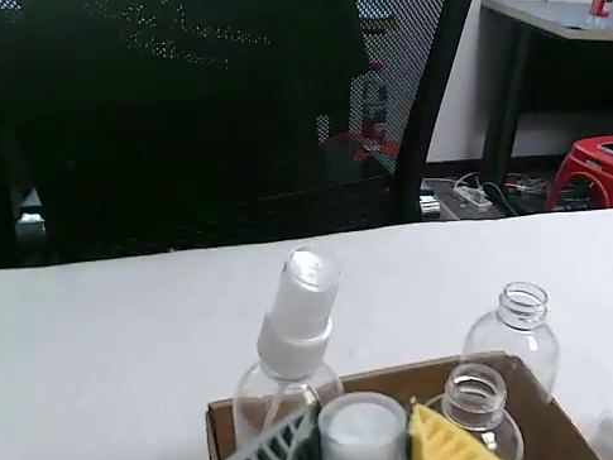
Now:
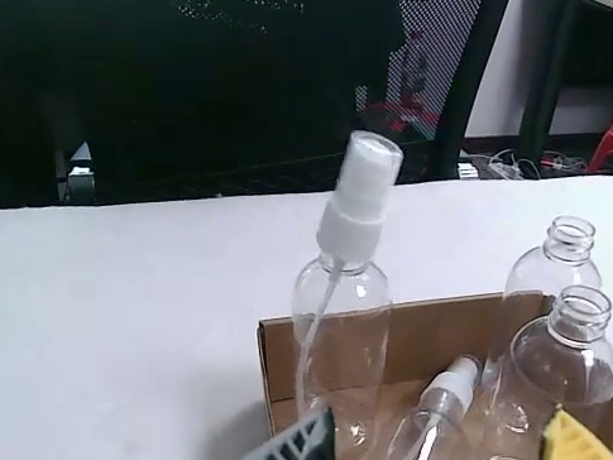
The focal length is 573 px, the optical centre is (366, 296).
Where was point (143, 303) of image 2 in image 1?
[88, 376]
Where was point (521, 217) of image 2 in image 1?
[483, 261]
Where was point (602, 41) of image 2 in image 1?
[557, 67]
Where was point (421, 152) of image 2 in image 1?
[381, 187]
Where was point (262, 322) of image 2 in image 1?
[211, 405]
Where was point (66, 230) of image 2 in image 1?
[6, 296]
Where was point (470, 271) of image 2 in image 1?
[434, 321]
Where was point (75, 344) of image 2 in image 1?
[12, 427]
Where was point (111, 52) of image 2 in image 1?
[57, 102]
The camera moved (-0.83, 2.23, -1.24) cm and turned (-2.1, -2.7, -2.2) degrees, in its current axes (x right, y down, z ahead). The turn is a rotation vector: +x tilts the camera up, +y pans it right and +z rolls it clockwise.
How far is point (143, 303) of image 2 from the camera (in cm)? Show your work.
In image 1: (88, 376)
Lens distortion: small
Without the rotation = (88, 376) rotated by (2.1, 2.7, 2.2) degrees = (119, 343)
Shift in y = 343 − 303 = 40 px
Pixels from centre = 343 − 296 = 47 px
Depth = (focal length × move down − pixels from centre × move ahead) / shift = (573 × 2.23 − 47 × (-1.24)) / 40 = (1277.79 − (-58.28)) / 40 = 1336.07 / 40 = 33.4 cm
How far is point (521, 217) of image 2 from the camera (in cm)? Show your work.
In image 1: (483, 261)
Lens distortion: small
Without the rotation = (483, 261) rotated by (2.1, 2.7, 2.2) degrees = (513, 244)
Shift in y = 244 − 217 = 27 px
Pixels from centre = 244 − 296 = -52 px
Depth = (focal length × move down − pixels from centre × move ahead) / shift = (573 × 2.23 − (-52) × (-1.24)) / 27 = (1277.79 − 64.48) / 27 = 1213.31 / 27 = 44.9 cm
